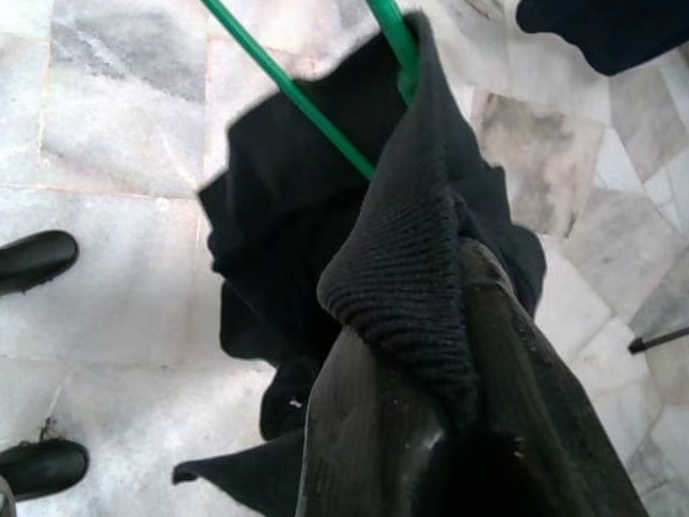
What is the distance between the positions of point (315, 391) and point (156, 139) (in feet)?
2.597

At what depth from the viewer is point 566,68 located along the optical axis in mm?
1068

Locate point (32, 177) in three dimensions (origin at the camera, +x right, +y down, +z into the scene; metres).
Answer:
(-0.444, -0.115, 0.693)

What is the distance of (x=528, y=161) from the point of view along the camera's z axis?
3.268 ft

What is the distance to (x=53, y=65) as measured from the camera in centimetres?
74.0

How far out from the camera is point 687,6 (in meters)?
0.849

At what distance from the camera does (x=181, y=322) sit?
742 millimetres

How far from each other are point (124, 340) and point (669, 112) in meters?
1.245

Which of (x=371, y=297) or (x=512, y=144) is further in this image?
(x=512, y=144)

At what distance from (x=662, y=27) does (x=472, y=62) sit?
333 millimetres

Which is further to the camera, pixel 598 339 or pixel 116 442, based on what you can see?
pixel 598 339

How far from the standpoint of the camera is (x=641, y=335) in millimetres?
1011

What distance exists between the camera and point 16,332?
25.15 inches

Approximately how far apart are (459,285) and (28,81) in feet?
2.809

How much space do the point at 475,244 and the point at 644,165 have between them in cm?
121.6

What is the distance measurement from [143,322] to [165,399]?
4.61 inches

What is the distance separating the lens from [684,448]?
0.998 m

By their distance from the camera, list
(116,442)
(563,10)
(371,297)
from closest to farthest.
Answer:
1. (371,297)
2. (116,442)
3. (563,10)

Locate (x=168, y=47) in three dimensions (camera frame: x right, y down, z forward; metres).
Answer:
(-0.289, -0.348, 0.803)

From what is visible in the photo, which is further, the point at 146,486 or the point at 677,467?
the point at 677,467

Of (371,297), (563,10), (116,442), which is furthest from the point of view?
(563,10)

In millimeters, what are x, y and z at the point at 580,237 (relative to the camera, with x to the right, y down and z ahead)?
(479, -43, 1005)

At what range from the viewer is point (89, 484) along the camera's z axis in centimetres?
64.1
